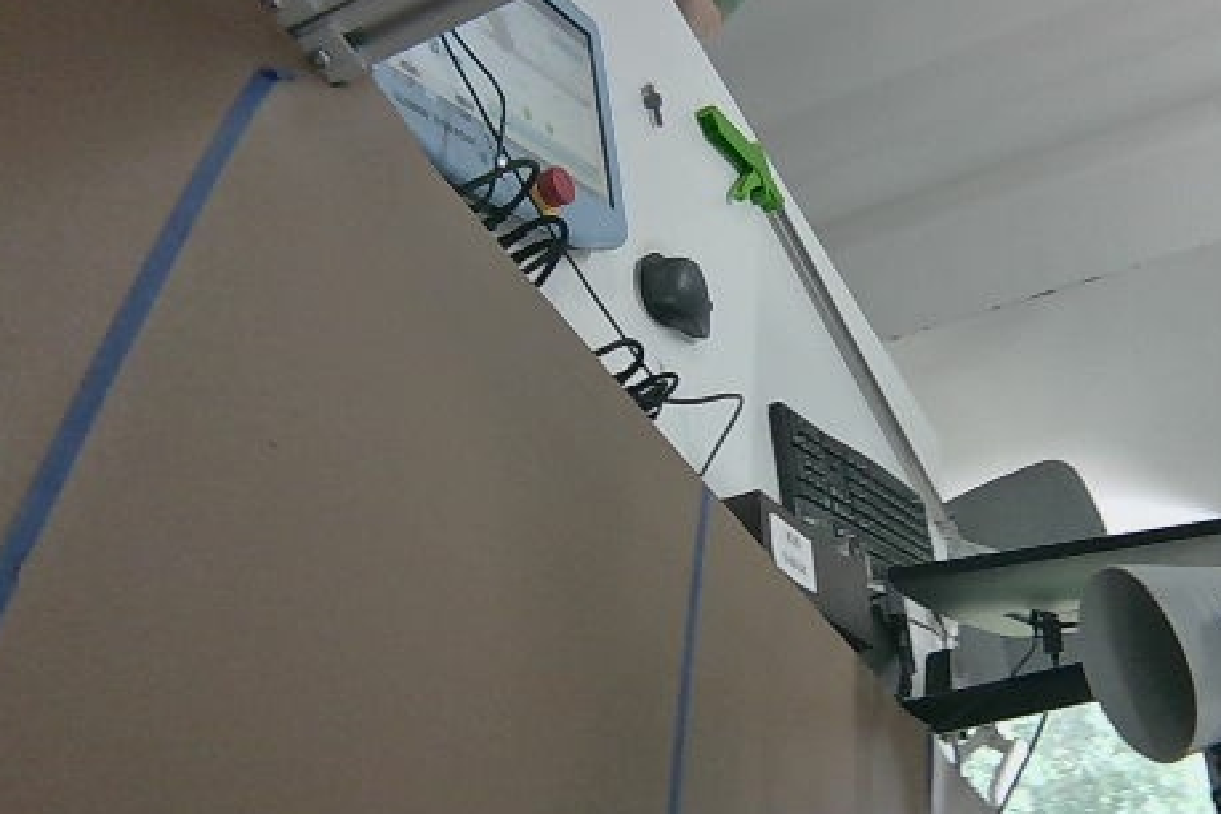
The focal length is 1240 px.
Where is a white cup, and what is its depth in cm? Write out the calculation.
Pixel: (1179, 684)
Edge pixels: (1202, 567), (1202, 748)
Span in pixels = 748 - 567 = 181 px
Actual span: about 7.9 cm
Depth = focal length * actual span / span in pixels = 1240 * 7.9 / 181 = 54.1 cm
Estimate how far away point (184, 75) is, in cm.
50.8
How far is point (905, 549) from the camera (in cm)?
151.5
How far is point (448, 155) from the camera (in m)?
0.80
